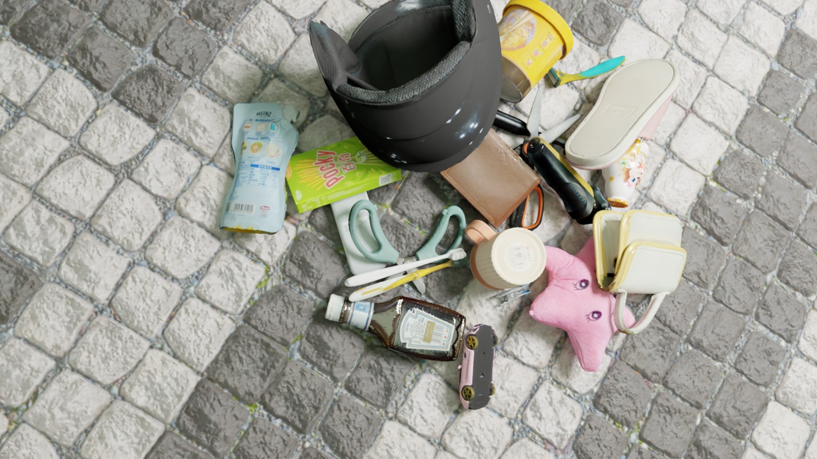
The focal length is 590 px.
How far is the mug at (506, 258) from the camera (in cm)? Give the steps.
Opposite edges: (469, 254), (546, 254)
Physical size across the view ≈ 10.9 cm
Size in pixels = 546 − 469 = 77 px
Distance from the camera = focal length × physical size ÷ size in pixels = 590 × 10.9 ÷ 77 = 83.5 cm
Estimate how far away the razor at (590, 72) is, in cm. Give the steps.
Opposite edges: (546, 75), (625, 60)
Physical size across the view ≈ 12.7 cm
Size in pixels = √((625 − 546)² + (75 − 60)²) = 80 px
Distance from the camera = focal length × physical size ÷ size in pixels = 590 × 12.7 ÷ 80 = 93.7 cm
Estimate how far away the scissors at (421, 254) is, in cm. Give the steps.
Opposite edges: (348, 228), (465, 228)
Physical size across the view ≈ 16.7 cm
Size in pixels = 465 − 348 = 117 px
Distance from the camera = focal length × physical size ÷ size in pixels = 590 × 16.7 ÷ 117 = 84.2 cm
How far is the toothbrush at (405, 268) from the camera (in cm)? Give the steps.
Opposite edges: (344, 284), (464, 252)
Physical size across the view ≈ 17.6 cm
Size in pixels = √((464 − 344)² + (284 − 252)²) = 124 px
Distance from the camera = focal length × physical size ÷ size in pixels = 590 × 17.6 ÷ 124 = 83.7 cm
